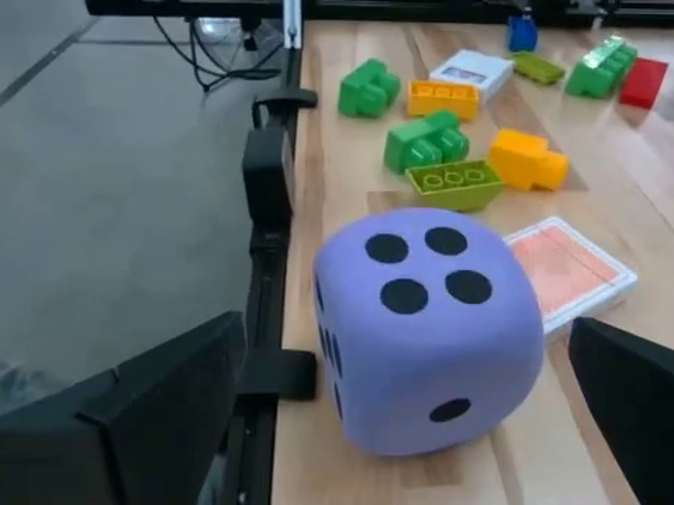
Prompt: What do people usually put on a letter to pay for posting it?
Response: A postage stamp

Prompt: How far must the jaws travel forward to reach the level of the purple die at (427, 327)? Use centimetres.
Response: 4 cm

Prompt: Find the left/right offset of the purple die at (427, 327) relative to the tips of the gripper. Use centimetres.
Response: right 1 cm

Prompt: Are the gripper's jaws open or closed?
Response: The gripper's jaws are open.

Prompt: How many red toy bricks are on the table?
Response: There is one red toy brick.

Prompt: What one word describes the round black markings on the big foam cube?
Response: Dots

